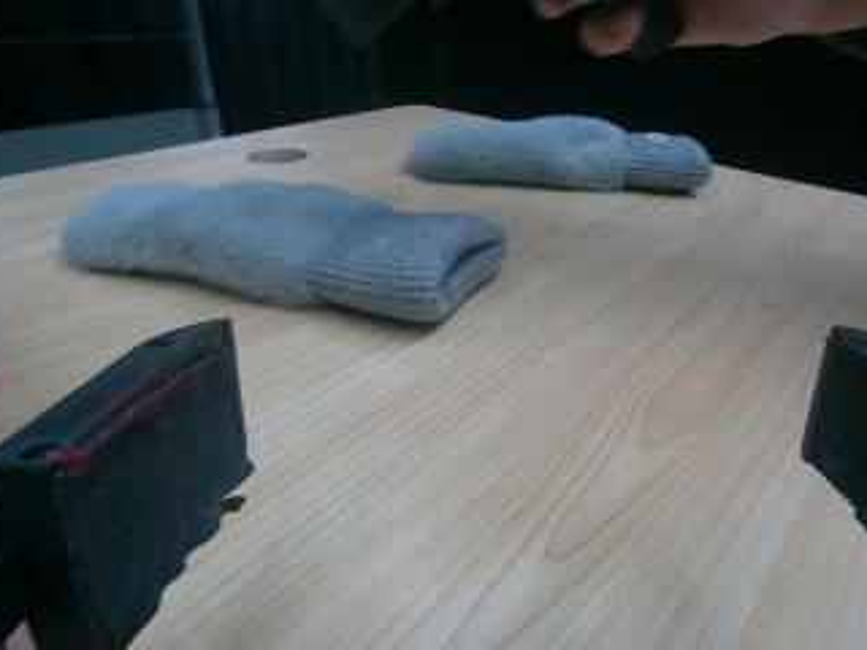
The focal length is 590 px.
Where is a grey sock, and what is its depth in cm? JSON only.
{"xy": [291, 245], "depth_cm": 26.8}
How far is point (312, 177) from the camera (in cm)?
44.5
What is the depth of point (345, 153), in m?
0.503
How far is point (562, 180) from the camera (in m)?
0.428
